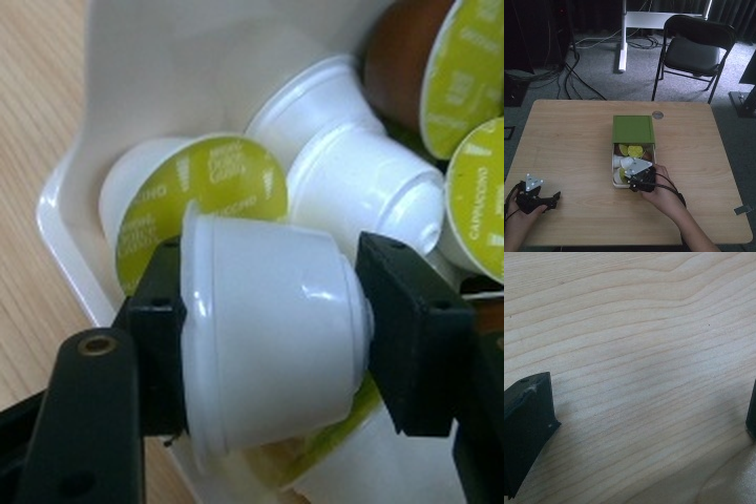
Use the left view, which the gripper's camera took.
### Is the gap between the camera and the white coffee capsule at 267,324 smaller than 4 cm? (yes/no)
no

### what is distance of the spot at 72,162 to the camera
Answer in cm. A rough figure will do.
11 cm

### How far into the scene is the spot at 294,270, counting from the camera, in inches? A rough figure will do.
3 in

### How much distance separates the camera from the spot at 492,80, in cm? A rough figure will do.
14 cm

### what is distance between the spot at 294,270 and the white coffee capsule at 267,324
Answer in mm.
12 mm

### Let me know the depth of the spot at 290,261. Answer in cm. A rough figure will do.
8 cm

